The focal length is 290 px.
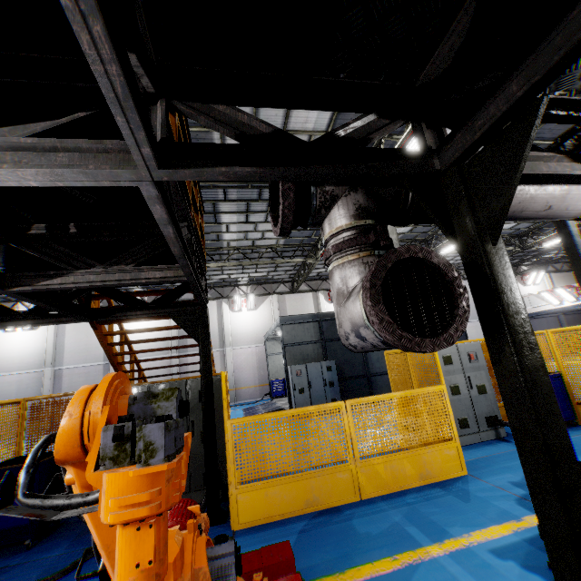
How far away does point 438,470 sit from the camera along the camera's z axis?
499cm

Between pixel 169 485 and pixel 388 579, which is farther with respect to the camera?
pixel 388 579

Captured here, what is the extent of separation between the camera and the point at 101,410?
1166 mm

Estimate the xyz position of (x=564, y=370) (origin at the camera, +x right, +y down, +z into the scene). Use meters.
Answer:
(6.65, 1.95, 7.06)

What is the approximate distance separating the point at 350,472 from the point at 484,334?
3.93m

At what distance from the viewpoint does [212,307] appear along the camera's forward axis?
75.7 feet

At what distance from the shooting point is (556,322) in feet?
94.1

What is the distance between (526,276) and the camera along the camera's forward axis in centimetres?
2956

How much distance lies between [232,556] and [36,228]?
3945 millimetres

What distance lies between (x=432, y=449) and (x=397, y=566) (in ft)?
7.71

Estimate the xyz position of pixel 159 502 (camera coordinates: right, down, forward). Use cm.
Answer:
(-43, 70, 96)

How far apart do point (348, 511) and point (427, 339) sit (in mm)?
4174

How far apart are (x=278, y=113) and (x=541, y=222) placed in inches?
794

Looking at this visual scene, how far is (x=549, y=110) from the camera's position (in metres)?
2.56

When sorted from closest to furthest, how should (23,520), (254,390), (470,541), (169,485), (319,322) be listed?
1. (169,485)
2. (470,541)
3. (23,520)
4. (319,322)
5. (254,390)

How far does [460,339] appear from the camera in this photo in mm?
15445

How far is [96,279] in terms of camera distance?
3447 mm

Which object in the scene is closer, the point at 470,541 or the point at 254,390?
the point at 470,541

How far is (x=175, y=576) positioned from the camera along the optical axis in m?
1.48

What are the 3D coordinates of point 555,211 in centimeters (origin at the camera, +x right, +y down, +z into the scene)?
(239, -72, 262)

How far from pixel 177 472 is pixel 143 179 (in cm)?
157

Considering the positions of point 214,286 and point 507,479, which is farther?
point 214,286

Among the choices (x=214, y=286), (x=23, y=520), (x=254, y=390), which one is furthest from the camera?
(x=214, y=286)
